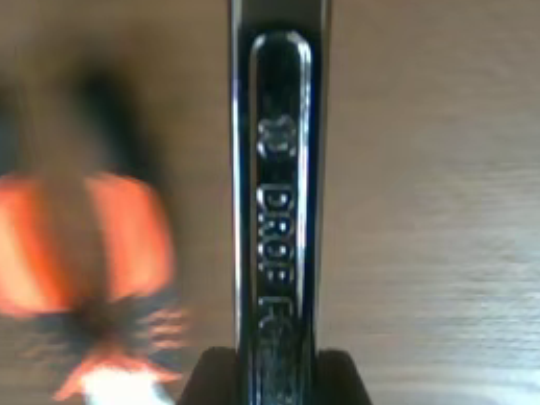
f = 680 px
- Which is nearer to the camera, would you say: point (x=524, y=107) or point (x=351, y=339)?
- point (x=524, y=107)
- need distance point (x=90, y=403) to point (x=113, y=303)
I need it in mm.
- 40mm
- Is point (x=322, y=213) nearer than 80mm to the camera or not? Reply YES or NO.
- NO
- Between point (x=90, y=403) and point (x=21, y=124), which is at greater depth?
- point (x=90, y=403)
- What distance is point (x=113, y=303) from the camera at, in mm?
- 206mm
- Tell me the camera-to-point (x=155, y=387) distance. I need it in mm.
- 207mm
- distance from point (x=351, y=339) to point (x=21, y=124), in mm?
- 114mm
